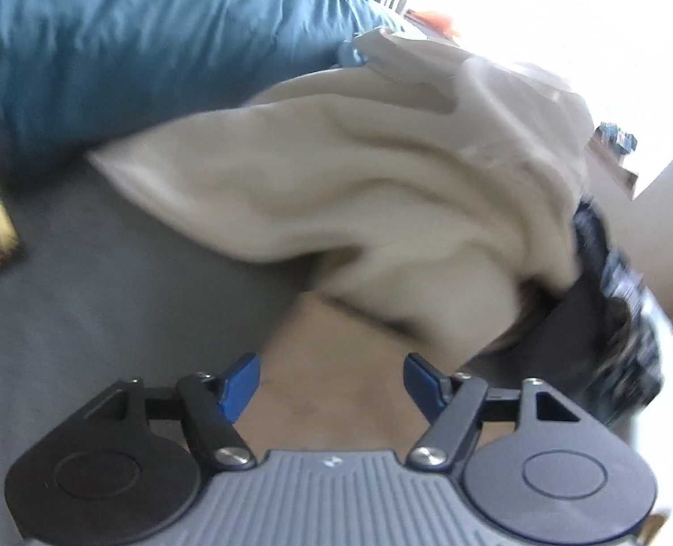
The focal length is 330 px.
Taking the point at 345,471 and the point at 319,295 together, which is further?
the point at 319,295

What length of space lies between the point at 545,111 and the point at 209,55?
0.335 metres

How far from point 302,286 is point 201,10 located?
1.030ft

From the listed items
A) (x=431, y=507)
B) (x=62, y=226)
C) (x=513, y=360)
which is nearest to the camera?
(x=431, y=507)

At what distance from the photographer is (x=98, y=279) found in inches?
8.03

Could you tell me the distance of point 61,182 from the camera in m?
0.230

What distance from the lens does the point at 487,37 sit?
1.210 meters

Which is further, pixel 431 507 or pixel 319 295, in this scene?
pixel 319 295

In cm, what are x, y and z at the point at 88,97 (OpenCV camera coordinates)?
(-23.1, -16.7, 21.4)

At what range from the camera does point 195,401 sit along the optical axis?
7.6 centimetres

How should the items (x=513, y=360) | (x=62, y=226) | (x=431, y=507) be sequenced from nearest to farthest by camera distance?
(x=431, y=507) < (x=62, y=226) < (x=513, y=360)

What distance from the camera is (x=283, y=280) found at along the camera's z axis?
10.41 inches

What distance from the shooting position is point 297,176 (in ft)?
0.874

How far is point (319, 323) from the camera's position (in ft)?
0.731

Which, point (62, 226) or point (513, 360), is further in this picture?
point (513, 360)

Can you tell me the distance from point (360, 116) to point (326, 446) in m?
0.262

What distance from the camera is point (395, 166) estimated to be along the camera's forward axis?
0.251 m

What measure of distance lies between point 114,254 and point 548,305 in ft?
1.260

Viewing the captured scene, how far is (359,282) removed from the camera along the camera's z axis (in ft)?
0.827

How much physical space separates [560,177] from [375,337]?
0.657 feet

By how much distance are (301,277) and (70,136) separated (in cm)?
27.7

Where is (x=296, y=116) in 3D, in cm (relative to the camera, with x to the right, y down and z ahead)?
(-3.8, -15.1, 29.5)

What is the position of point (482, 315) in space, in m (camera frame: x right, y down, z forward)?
(0.121, 0.034, 0.256)
